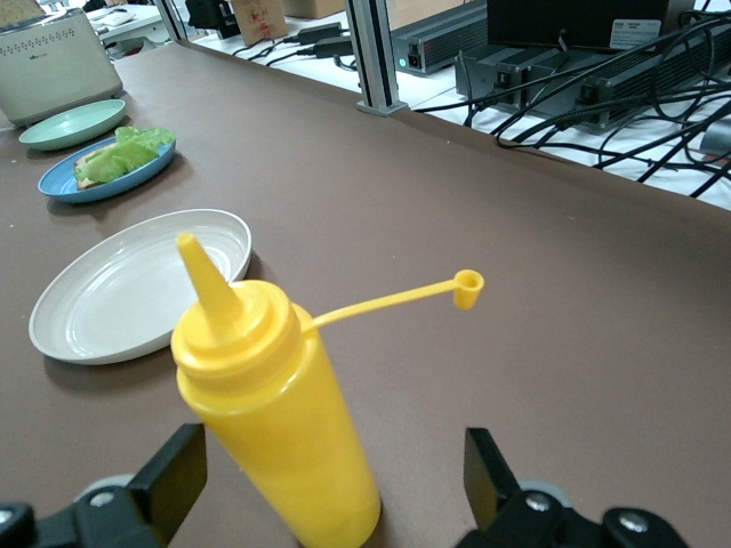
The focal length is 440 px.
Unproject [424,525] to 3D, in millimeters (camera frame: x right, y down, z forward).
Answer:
(28, 125, 219)

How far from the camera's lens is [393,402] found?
27.6 centimetres

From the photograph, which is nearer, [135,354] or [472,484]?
[472,484]

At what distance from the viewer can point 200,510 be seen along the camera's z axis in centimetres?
24.6

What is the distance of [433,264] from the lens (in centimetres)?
36.8

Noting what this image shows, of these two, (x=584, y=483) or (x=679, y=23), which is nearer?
(x=584, y=483)

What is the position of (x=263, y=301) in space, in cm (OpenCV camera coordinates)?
(-3.2, 0.8, 13.4)

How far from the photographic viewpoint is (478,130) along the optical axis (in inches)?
21.56

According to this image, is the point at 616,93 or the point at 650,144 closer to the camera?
the point at 650,144

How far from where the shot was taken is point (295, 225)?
0.456 metres

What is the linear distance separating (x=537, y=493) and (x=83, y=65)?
119.0 centimetres

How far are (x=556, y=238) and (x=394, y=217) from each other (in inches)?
5.88

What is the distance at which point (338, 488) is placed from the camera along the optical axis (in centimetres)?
17.6

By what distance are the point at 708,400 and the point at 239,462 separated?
0.811ft

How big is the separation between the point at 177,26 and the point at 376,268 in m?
1.499

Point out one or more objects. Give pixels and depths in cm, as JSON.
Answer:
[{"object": "upright yellow squeeze bottle", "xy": [280, 424], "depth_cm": 13.5}]

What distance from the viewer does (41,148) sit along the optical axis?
0.793 m

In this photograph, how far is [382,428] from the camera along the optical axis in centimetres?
26.4
